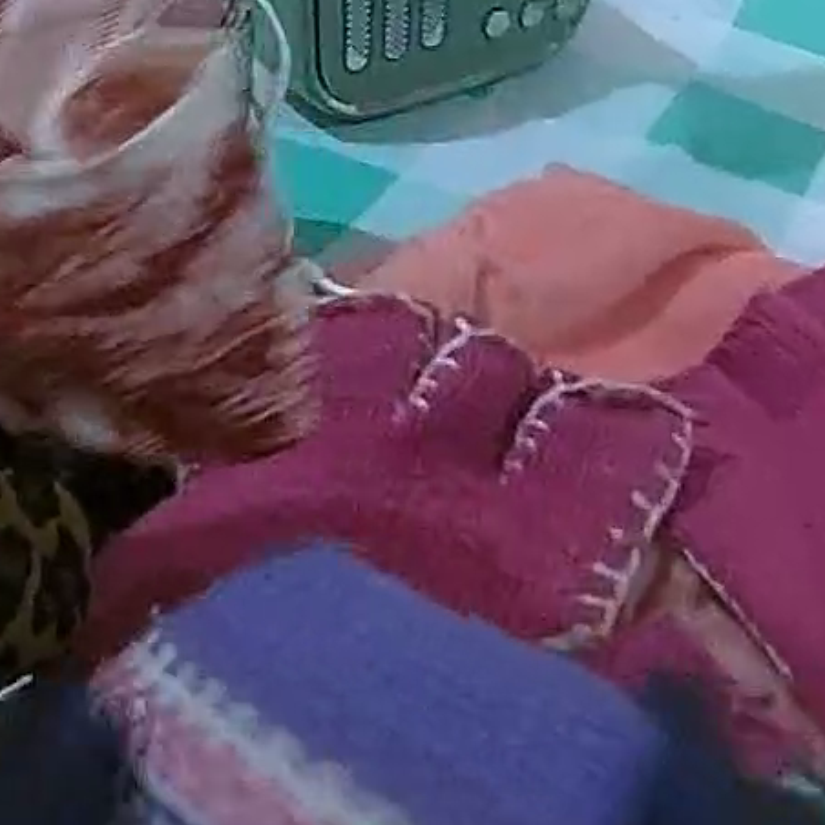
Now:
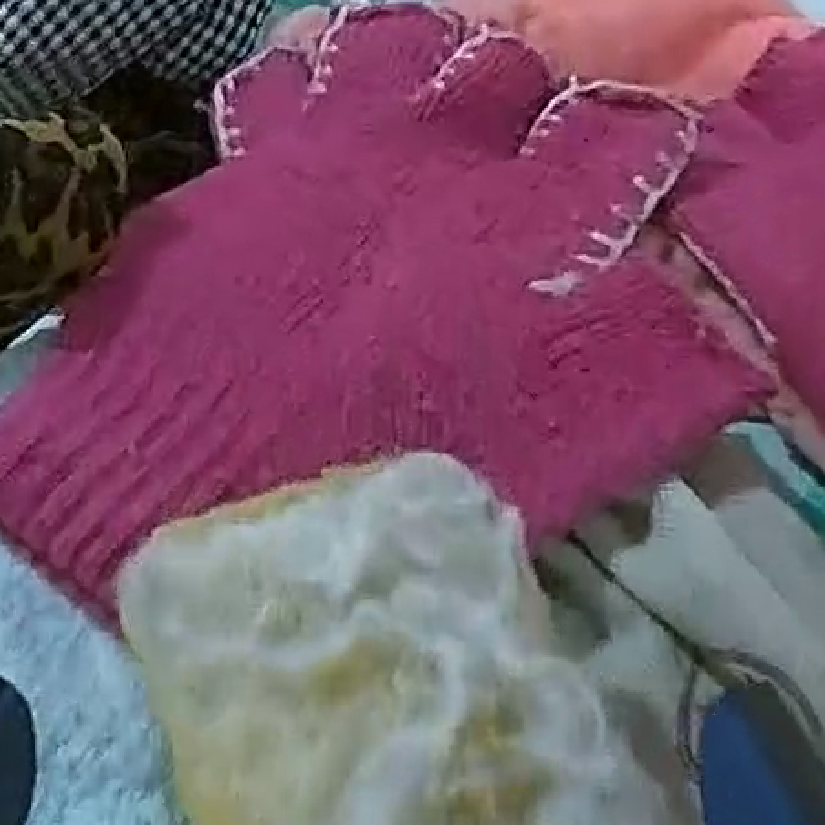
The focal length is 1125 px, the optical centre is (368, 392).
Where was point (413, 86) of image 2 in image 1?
[393, 403]
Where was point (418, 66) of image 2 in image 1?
[396, 375]
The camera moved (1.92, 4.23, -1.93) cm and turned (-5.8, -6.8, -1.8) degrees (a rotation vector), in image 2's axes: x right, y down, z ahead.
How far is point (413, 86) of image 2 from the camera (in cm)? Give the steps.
Same point in image 1: (393, 403)
Lens distortion: small
With the camera's turn undone = (393, 403) rotated by (5.8, 6.8, 1.8) degrees = (529, 291)
Shift in y = 291 − 86 = 205 px
Pixels from centre = 291 − 392 = -101 px
Depth = (focal length × move down − pixels from centre × move ahead) / shift = (1125 × 4.23 − (-101) × (-1.93)) / 205 = (4758.75 − 194.93) / 205 = 4563.82 / 205 = 22.3 cm
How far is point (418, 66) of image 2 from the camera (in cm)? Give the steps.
Same point in image 1: (396, 375)
Lens distortion: too large to triangulate
Depth ≈ 22.0 cm
